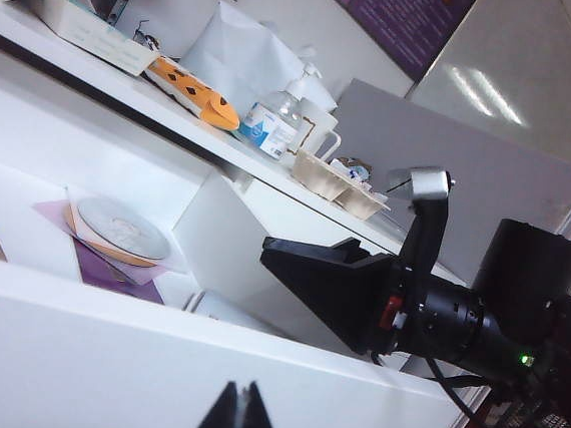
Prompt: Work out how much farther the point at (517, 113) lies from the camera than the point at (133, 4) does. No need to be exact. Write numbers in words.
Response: Seventy-two centimetres.

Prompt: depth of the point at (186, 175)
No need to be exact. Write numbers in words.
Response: Fifty-eight centimetres.

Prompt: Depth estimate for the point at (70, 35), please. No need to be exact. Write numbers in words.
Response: Fifty-one centimetres.

